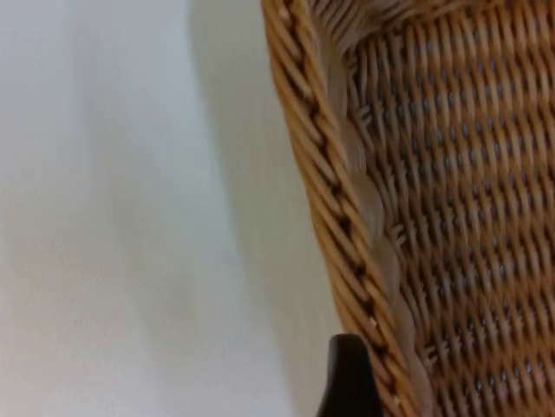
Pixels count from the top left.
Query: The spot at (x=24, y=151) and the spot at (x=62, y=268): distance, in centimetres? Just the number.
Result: 5.3
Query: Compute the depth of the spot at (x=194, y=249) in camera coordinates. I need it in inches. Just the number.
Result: 9.1
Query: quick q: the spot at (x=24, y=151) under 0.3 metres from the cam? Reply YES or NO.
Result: YES.
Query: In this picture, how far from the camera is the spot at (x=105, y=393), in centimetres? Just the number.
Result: 22.5
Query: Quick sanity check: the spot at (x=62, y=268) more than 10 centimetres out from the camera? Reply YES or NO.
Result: YES.
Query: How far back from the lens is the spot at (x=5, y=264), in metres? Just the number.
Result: 0.228
